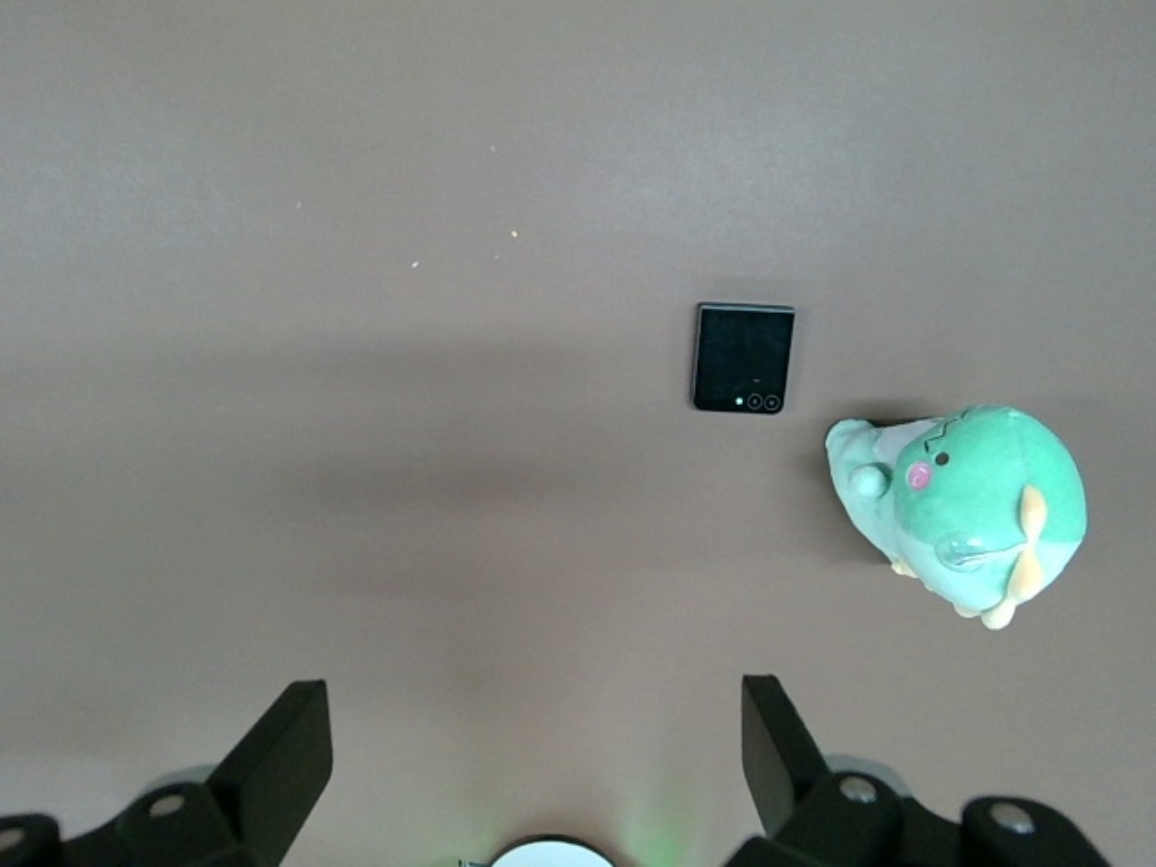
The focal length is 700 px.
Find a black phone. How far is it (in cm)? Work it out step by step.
Pixel: (741, 358)
Endpoints: (738, 413), (745, 303)
Apparent size = sqrt((745 - 738)^2 + (413 - 303)^2) = 110 px
True size: about 8.5 cm
Depth = focal length * true size / apparent size = 700 * 8.5 / 110 = 54.1 cm
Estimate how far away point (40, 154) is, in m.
0.529
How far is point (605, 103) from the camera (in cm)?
50.2
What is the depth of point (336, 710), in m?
0.644
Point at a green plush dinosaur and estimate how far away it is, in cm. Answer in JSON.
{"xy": [967, 508], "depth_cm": 39.5}
